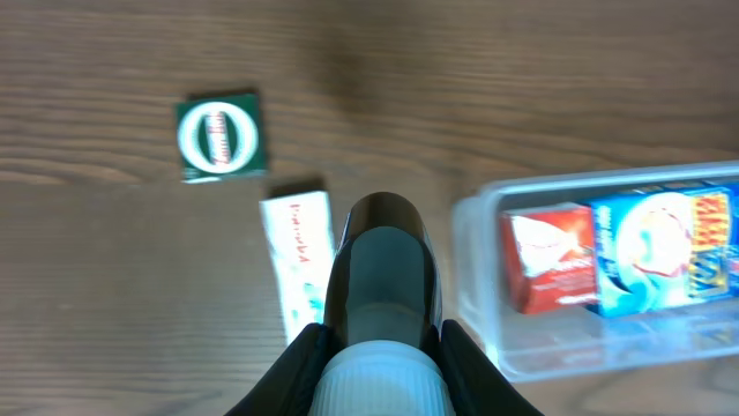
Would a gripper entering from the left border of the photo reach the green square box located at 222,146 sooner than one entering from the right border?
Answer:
yes
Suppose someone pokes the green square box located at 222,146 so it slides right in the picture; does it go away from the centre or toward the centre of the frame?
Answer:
toward the centre
